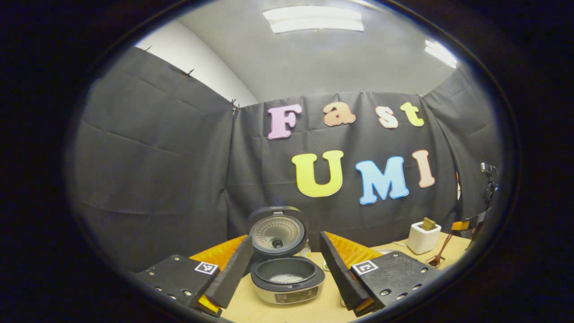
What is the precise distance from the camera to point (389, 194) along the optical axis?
2.417 ft

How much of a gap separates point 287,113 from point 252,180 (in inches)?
28.18

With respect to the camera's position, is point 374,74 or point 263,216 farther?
point 374,74

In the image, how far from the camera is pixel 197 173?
2.735 ft

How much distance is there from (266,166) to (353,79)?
7.899ft

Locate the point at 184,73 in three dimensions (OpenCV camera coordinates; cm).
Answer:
(-86.8, -86.2, 74.1)

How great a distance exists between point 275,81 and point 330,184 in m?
2.60

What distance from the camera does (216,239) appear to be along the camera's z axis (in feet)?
2.60

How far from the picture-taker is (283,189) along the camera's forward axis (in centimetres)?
95.7

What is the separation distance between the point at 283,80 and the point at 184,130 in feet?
7.71

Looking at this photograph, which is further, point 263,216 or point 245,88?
point 245,88

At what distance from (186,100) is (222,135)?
47.8 cm

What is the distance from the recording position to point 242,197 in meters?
1.01

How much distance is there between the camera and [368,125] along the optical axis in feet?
3.00

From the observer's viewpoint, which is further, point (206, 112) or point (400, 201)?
point (206, 112)

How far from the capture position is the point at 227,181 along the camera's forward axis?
1.07 meters

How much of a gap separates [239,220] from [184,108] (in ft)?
3.40

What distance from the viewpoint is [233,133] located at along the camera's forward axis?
1231mm

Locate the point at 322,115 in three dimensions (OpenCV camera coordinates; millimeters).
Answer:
(290, -438, 1067)

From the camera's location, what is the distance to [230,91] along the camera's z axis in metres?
2.01

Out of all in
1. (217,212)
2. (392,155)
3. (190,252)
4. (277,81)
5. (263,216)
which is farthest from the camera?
(277,81)

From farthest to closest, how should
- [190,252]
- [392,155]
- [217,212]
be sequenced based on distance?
[217,212] > [392,155] > [190,252]

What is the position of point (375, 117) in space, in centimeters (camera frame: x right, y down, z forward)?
(69.2, -40.2, 91.4)
